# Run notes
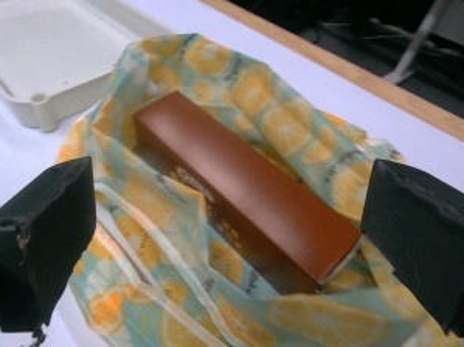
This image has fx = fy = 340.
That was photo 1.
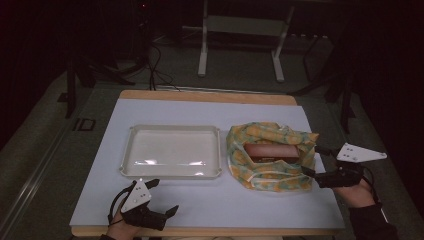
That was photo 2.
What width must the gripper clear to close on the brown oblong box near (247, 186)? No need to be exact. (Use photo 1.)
The brown oblong box near (247, 186): about 6 centimetres.
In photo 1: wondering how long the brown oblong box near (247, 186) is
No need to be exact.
I make the brown oblong box near (247, 186) about 18 centimetres.
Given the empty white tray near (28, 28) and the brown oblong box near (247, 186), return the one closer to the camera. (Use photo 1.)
The brown oblong box is closer.
